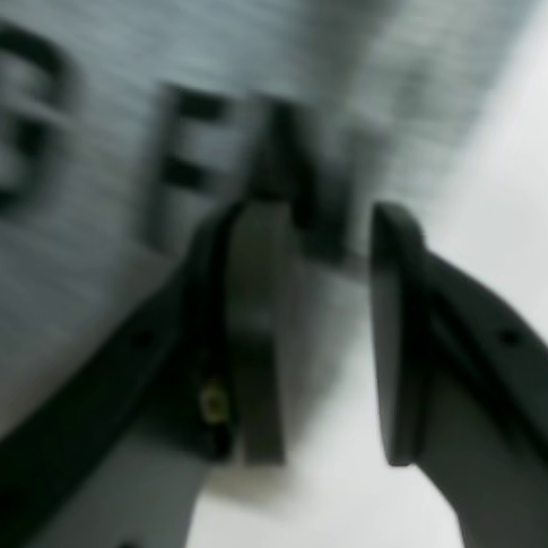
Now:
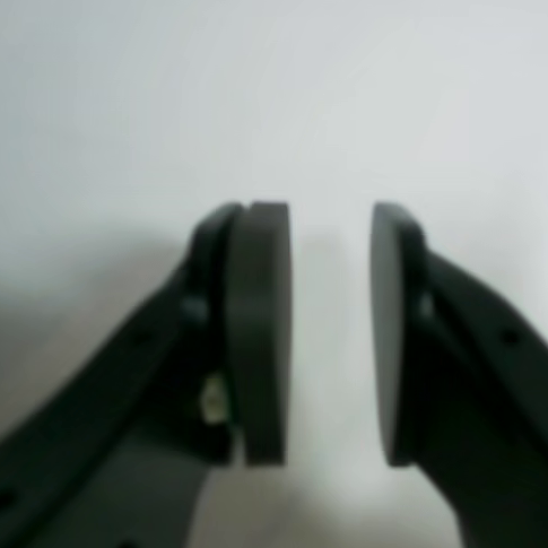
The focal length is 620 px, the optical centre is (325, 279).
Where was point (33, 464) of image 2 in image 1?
on the gripper
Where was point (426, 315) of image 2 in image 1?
on the gripper
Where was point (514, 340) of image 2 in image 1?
on the gripper
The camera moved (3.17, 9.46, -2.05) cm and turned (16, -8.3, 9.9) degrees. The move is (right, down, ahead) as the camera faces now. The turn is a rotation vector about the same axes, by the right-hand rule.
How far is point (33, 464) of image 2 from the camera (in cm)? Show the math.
In image 1: it moves with the camera, so can't triangulate
Depth by eye ≈ 6.1 cm
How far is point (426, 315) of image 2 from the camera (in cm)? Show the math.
In image 1: it moves with the camera, so can't triangulate
Depth by eye ≈ 8.6 cm
